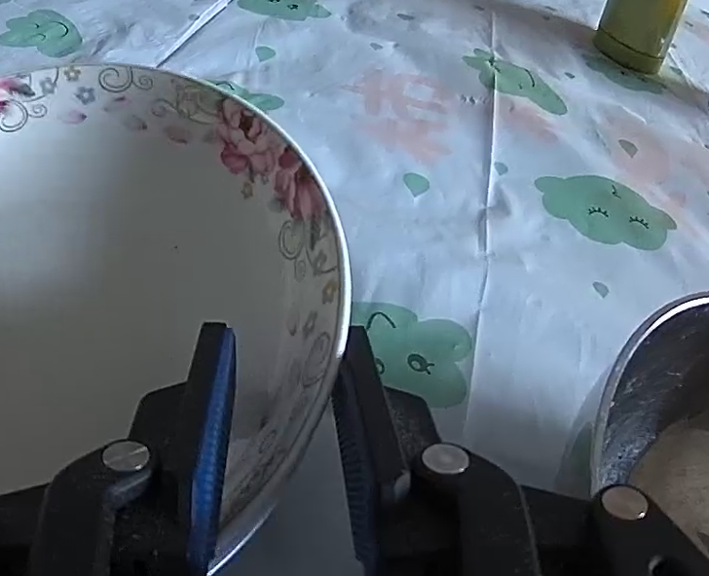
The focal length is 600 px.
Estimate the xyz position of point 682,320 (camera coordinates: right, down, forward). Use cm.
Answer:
(8.1, 1.1, 13.3)

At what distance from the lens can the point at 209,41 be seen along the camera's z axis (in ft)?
0.96

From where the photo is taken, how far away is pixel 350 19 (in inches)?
13.38

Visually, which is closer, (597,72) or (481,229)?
(481,229)

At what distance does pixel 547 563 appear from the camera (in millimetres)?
74

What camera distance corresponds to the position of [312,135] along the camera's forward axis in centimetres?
24.9

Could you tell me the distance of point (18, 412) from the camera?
139 millimetres

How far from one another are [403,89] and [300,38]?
0.232 feet

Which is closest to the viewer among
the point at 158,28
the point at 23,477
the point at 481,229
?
the point at 23,477

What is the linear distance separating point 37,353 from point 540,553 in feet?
0.45

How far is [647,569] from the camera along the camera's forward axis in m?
0.06

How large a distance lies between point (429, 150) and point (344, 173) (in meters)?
0.05

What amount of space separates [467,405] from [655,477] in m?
0.06

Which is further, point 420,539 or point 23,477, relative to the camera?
point 23,477

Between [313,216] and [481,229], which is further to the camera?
[481,229]

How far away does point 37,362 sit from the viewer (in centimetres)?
14.8

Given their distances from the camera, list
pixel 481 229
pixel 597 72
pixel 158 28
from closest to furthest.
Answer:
pixel 481 229 → pixel 158 28 → pixel 597 72

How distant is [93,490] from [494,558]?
50 mm

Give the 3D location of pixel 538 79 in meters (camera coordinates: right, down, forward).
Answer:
(0.112, -0.120, 0.329)

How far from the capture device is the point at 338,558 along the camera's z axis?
13.8 centimetres

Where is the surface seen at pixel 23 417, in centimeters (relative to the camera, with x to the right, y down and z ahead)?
(-8.5, 3.8, 13.9)

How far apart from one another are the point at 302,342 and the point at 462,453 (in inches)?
2.10

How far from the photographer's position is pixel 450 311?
0.650 feet
